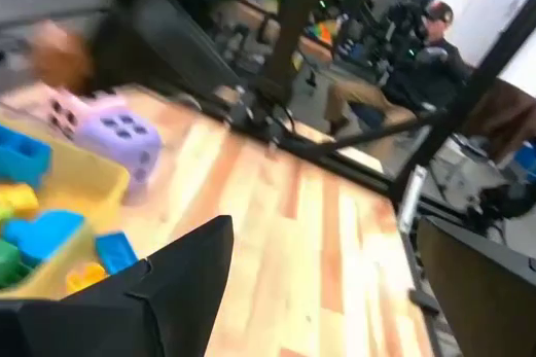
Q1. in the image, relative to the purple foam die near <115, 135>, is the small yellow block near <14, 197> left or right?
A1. left

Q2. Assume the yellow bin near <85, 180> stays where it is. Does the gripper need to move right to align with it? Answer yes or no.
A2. no

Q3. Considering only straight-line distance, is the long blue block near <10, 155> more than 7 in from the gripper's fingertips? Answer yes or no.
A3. yes

